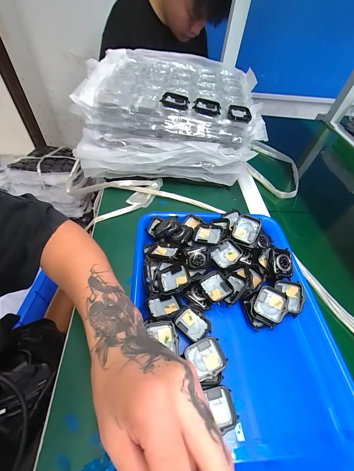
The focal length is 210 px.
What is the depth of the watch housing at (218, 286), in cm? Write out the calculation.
Edge pixels: (205, 275), (224, 299)
True span ≈ 4.3 cm
Span in the image = √((224 − 205)² + (299 − 275)²) = 31 px
Distance from the camera = focal length × true span / span in the image = 210 × 4.3 / 31 = 29.1 cm
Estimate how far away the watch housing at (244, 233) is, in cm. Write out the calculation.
Edge pixels: (250, 216), (241, 245)
True span ≈ 4.8 cm
Span in the image = √((250 − 241)² + (245 − 216)²) = 30 px
Distance from the camera = focal length × true span / span in the image = 210 × 4.8 / 30 = 33.6 cm
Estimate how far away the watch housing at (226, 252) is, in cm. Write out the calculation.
Edge pixels: (216, 264), (236, 244)
True span ≈ 4.2 cm
Span in the image = √((236 − 216)² + (264 − 244)²) = 28 px
Distance from the camera = focal length × true span / span in the image = 210 × 4.2 / 28 = 31.5 cm
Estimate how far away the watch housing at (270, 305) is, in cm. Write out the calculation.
Edge pixels: (255, 298), (287, 312)
True span ≈ 4.6 cm
Span in the image = √((287 − 255)² + (312 − 298)²) = 35 px
Distance from the camera = focal length × true span / span in the image = 210 × 4.6 / 35 = 27.6 cm
